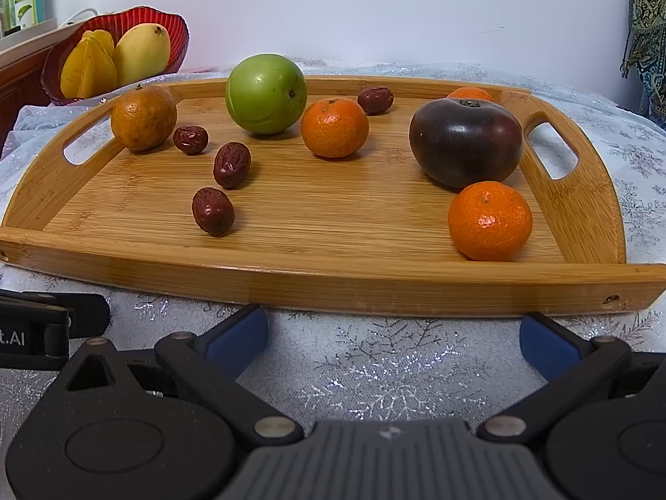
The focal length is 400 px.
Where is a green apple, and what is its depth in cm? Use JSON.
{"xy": [265, 89], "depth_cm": 24.1}
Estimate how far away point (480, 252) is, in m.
0.164
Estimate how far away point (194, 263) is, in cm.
14.1
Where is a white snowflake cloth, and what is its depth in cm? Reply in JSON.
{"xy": [415, 360], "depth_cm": 14.5}
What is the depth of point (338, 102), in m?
0.234
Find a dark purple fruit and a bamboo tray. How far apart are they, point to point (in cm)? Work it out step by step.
Dark purple fruit: pixel (462, 142), depth ~ 20.1 cm
Bamboo tray: pixel (353, 233), depth ~ 19.0 cm
Difference in the image plane ~ 7.2 cm
Depth difference = 20.1 - 19.0 = 1.1 cm
Distance = sqrt(difference in the image plane**2 + depth difference**2) = sqrt(7.2**2 + 1.1**2) = 7.3 cm
